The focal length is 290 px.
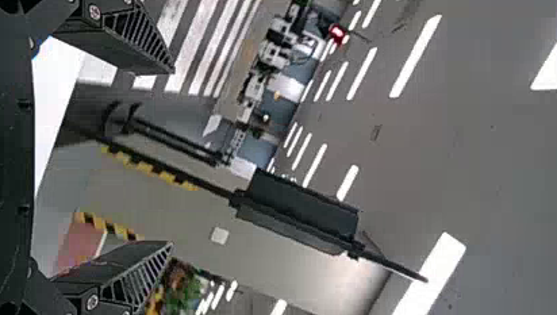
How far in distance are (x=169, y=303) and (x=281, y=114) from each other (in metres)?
6.761

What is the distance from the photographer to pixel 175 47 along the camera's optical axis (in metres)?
2.720

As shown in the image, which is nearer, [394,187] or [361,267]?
[361,267]

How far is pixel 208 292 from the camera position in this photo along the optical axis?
8.359 metres

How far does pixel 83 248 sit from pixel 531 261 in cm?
349.1

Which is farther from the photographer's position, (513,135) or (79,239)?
(79,239)

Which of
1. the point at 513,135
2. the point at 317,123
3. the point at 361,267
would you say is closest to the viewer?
the point at 513,135

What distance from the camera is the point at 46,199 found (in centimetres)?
184.0

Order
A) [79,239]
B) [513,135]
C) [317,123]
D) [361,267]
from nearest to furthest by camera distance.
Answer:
[513,135] < [361,267] < [79,239] < [317,123]

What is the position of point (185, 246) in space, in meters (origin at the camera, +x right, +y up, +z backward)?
(-0.735, -0.710, -2.327)

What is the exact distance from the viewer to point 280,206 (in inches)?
66.06

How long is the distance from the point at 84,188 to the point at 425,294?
2.614 m

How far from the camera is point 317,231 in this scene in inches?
64.34

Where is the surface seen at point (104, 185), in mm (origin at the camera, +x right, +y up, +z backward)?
(-1320, -216, -2222)

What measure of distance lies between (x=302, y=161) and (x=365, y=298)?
5.118 meters

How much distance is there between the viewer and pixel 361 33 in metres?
7.661

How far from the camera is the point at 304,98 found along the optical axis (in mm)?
10277

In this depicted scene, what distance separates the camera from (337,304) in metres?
2.448

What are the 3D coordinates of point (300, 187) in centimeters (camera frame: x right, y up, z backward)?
(13.2, -17.5, -172.9)

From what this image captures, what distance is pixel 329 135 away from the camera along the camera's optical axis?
20.612 feet

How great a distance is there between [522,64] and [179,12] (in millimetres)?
2737

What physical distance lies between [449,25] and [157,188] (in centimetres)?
369.1
